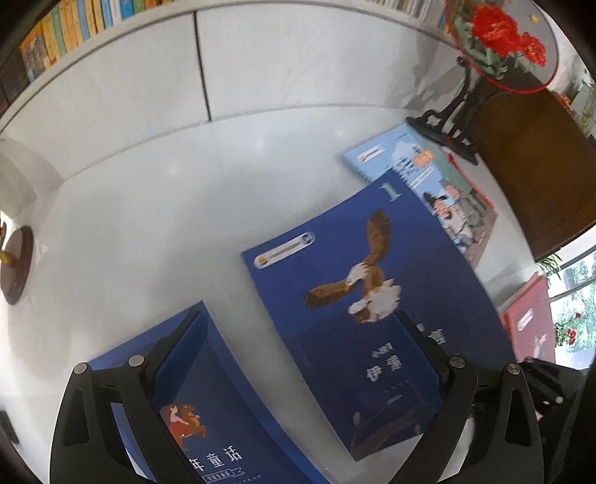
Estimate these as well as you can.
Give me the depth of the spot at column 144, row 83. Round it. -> around 18 cm
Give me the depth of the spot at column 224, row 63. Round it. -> around 20 cm
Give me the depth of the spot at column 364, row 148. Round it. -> around 27 cm
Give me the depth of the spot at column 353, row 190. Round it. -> around 25 cm
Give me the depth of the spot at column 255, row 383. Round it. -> around 16 cm
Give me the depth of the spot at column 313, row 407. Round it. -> around 16 cm
